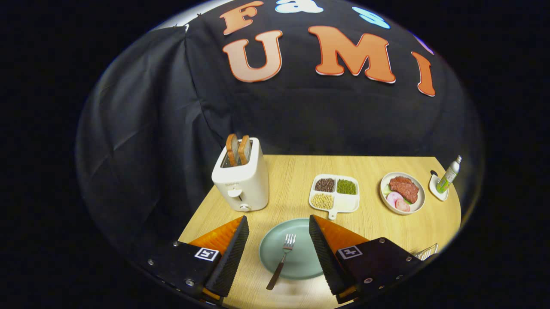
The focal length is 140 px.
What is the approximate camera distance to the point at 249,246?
11.91 inches

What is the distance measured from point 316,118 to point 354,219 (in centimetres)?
50.3

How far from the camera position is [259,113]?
2.229ft

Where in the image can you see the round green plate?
(296, 268)

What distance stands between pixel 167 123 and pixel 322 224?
847 mm

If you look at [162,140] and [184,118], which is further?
[184,118]

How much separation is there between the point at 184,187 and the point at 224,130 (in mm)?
488

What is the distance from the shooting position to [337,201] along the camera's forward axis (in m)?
0.386

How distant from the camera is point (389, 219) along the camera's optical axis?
0.938 feet

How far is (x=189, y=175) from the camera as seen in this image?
75.3cm

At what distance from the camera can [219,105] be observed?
694mm

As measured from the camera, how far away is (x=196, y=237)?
0.319m

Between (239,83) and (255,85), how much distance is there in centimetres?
8.4

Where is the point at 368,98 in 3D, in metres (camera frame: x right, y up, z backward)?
(0.385, 0.301, -0.457)

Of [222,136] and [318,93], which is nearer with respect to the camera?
[318,93]

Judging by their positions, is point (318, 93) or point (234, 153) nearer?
point (234, 153)

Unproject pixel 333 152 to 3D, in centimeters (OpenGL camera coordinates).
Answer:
(28.7, 4.3, -70.5)

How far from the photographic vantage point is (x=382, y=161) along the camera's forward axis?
0.525 m
